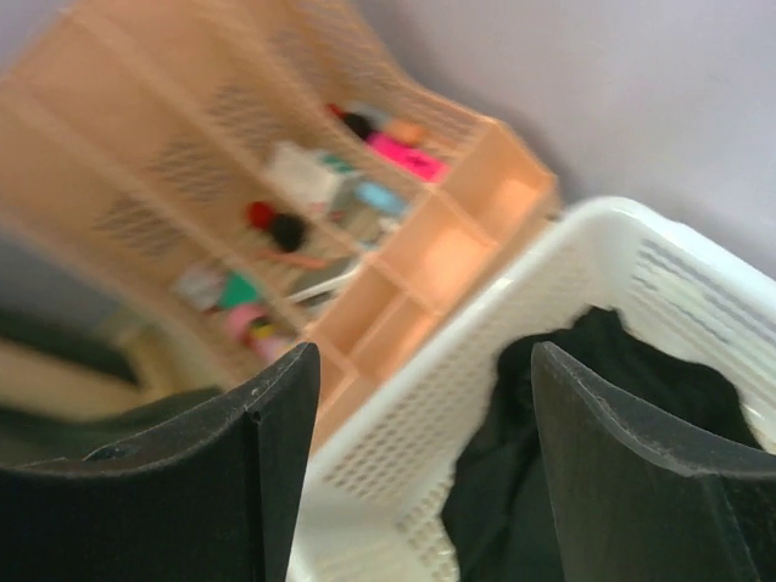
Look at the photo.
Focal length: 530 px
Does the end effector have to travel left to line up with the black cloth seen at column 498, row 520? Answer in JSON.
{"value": false}

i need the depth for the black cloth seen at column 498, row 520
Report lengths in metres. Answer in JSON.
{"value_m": 0.336}

